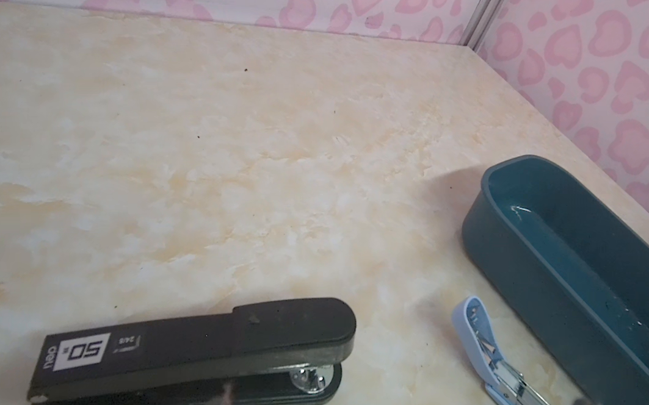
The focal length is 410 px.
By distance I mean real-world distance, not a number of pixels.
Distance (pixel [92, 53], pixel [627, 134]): 760 mm
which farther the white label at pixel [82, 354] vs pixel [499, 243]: Pixel [499, 243]
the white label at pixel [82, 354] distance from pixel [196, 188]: 153 mm
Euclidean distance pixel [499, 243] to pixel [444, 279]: 57 mm
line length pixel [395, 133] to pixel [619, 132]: 453 mm
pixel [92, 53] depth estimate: 413 mm
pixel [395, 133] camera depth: 486 mm
